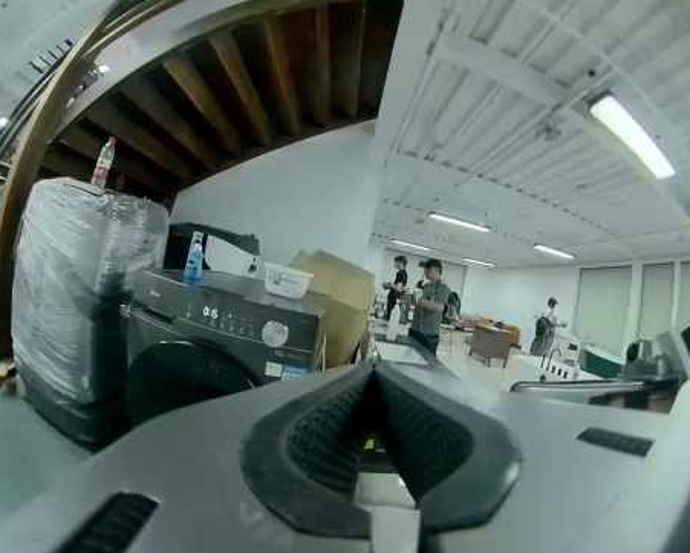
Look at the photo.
[request] what is distance of the point at (x=363, y=111) to the camera
[reply] about 1.82 meters
[request] Where along the depth axis is the point at (x=213, y=255), counting from the camera?
[reply] about 1.44 meters
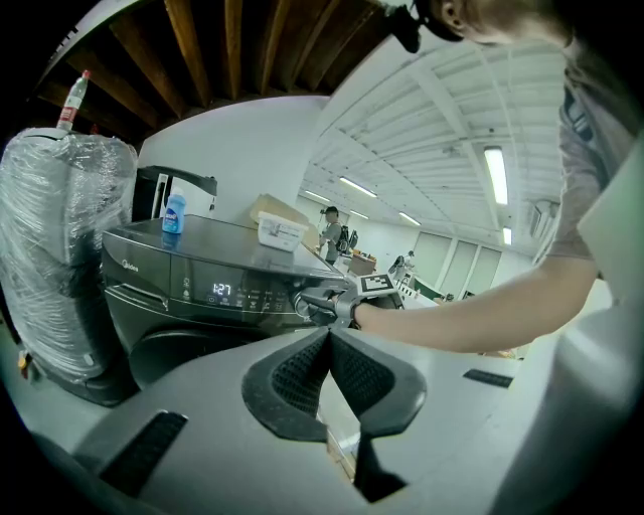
[request] what is distance of the point at (x=372, y=212) to the camera
[reply] about 5.38 meters
[request] Where along the depth axis is the point at (x=274, y=141), counting from the camera?
[reply] about 1.34 meters
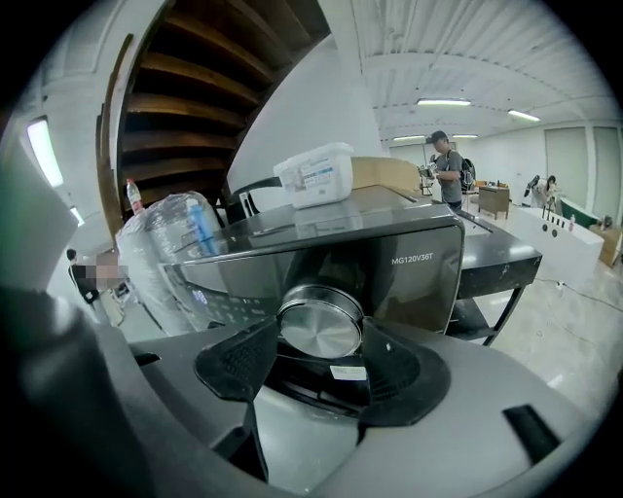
[request] what is distance of the point at (x=311, y=369) to the camera
[reply] about 0.13 meters
[request] Where along the depth axis is the point at (x=355, y=124), counting from the camera?
[reply] about 1.17 meters
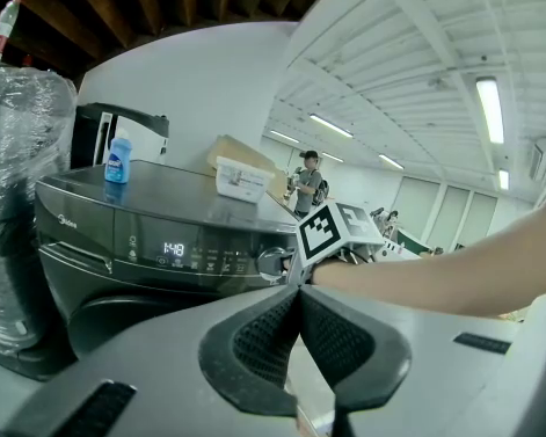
[request] what is distance of the point at (x=206, y=297) to the camera
[reply] about 0.32 meters
[request] Where along the depth axis is the point at (x=269, y=188), counting from the camera?
[reply] about 1.09 meters
